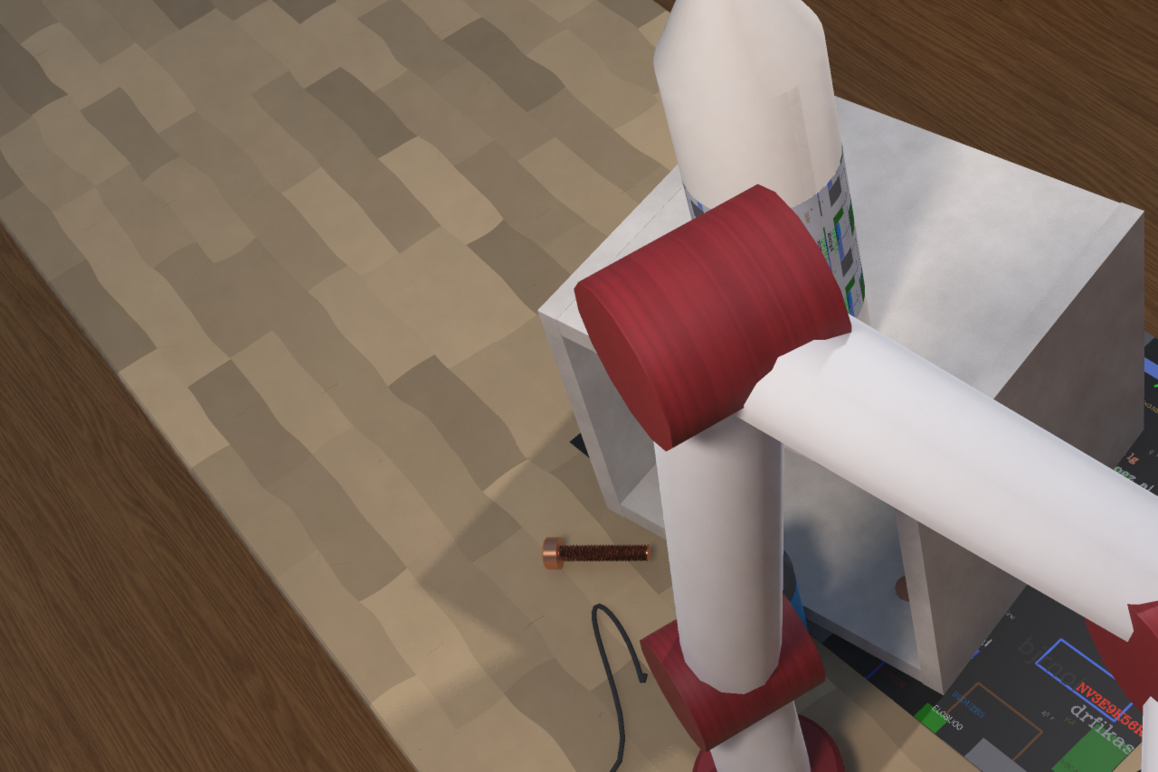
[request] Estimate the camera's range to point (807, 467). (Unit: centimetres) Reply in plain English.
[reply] Seen from the camera, point (807, 467) lies at a depth of 136 centimeters.
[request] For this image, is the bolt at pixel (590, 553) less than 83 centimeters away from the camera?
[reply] No.
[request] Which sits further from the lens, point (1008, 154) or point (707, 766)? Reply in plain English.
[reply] Comparing point (1008, 154) and point (707, 766), the more distant object is point (1008, 154).
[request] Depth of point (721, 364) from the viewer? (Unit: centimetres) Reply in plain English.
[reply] Point (721, 364) is at a depth of 70 centimeters.
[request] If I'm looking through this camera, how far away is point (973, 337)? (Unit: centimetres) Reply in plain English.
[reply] Point (973, 337) has a depth from the camera of 115 centimeters.
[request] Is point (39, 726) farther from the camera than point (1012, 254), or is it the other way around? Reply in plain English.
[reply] For point (39, 726) versus point (1012, 254), the deeper object is point (39, 726).
